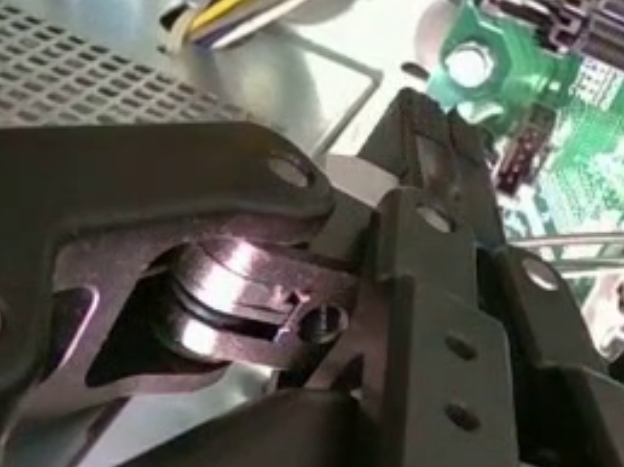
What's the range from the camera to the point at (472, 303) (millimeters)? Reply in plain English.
The photo places the point at (472, 303) at a depth of 117 millimetres.
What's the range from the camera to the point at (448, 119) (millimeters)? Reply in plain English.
The photo places the point at (448, 119) at a depth of 169 millimetres.
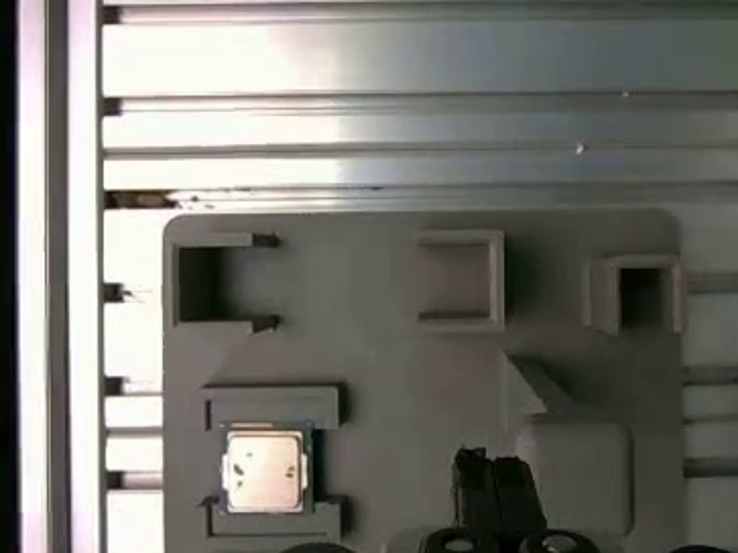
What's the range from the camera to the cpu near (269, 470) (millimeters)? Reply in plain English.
The photo places the cpu near (269, 470) at a depth of 333 millimetres.
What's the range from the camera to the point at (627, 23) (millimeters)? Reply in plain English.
The photo places the point at (627, 23) at a depth of 333 millimetres.
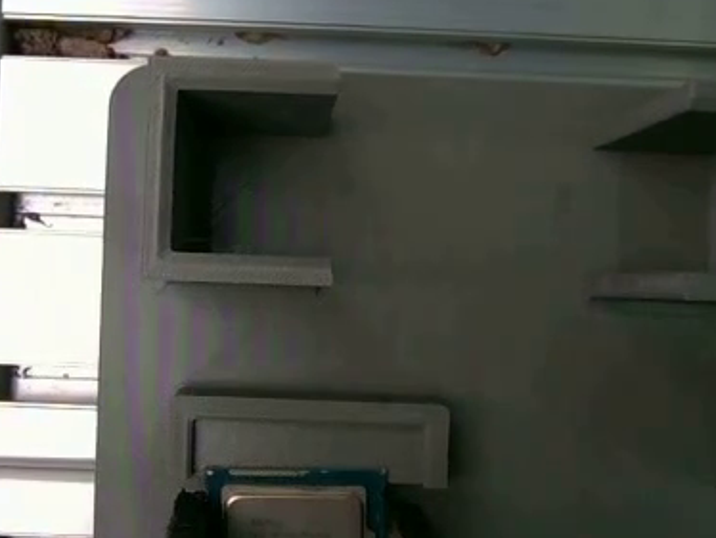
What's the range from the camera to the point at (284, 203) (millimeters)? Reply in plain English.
The photo places the point at (284, 203) at a depth of 168 millimetres.
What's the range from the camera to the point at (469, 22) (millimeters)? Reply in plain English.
The photo places the point at (469, 22) at a depth of 181 millimetres.
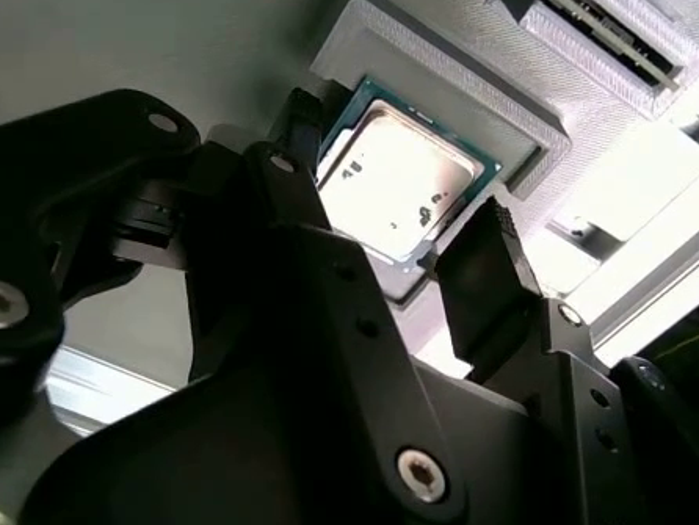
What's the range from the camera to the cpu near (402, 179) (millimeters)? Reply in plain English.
The photo places the cpu near (402, 179) at a depth of 143 millimetres.
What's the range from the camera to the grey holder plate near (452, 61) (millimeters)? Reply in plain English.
The photo places the grey holder plate near (452, 61) at a depth of 131 millimetres.
